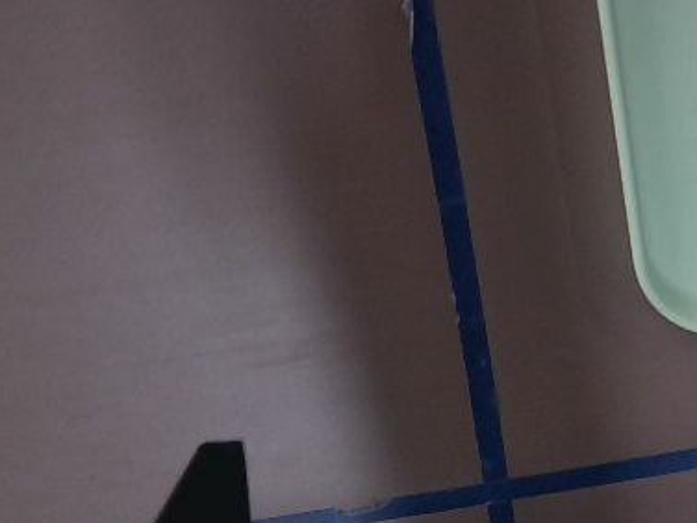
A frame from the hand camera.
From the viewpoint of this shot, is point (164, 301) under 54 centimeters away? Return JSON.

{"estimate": true}

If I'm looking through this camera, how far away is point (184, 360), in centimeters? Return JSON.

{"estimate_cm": 32.7}

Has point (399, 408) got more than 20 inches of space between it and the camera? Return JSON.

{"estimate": false}

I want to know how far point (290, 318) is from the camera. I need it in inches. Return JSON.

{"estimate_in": 12.6}

